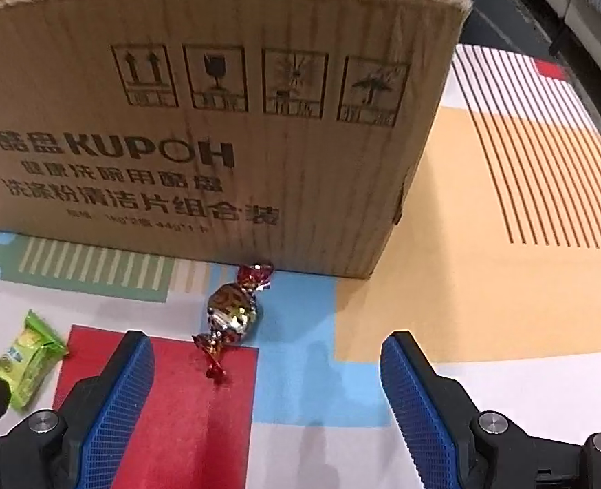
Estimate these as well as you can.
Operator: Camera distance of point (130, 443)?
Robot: 16.6 centimetres
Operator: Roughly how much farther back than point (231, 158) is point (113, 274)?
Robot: 6.5 centimetres
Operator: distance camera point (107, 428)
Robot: 8.3 centimetres
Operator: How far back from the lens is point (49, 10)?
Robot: 9.5 centimetres
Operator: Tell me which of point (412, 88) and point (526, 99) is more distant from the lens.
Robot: point (526, 99)
